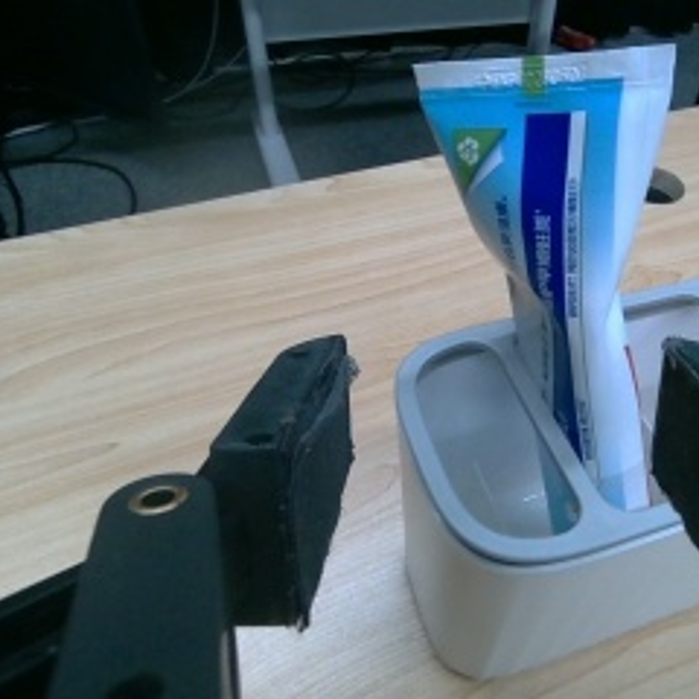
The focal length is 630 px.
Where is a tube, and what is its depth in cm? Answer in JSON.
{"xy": [549, 123], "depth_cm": 13.4}
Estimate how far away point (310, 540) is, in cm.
7.8
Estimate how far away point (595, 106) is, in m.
0.13
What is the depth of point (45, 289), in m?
0.36
